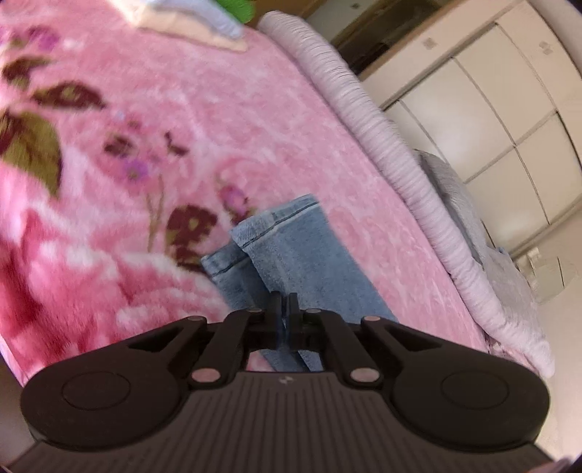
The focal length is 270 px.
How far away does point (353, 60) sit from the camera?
2262mm

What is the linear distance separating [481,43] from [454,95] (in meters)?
0.554

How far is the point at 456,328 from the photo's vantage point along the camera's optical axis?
627mm

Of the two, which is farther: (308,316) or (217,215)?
(217,215)

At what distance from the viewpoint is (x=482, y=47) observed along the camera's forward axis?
4.355 ft

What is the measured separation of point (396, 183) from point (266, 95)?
19.25 inches

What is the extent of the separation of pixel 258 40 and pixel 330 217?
26.83 inches

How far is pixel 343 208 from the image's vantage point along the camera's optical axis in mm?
443

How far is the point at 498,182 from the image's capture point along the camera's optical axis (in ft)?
5.610

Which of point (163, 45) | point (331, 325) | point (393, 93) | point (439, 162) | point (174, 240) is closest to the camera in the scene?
point (331, 325)

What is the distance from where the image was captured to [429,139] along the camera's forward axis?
1.868 m

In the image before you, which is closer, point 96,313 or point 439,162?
point 96,313

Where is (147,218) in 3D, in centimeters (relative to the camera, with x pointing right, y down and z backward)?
(-9.5, -1.1, -16.4)

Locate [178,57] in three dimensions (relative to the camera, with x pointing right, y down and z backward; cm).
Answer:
(-16.6, -26.5, -31.8)

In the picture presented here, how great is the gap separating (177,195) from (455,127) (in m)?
2.209

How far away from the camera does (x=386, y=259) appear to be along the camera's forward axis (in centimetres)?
47.0

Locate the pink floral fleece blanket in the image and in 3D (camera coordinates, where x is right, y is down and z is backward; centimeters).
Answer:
(152, 120), at (-12.8, -10.8, -21.7)

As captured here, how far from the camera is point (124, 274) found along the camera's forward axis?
0.134 m

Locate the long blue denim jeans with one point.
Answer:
(309, 262)
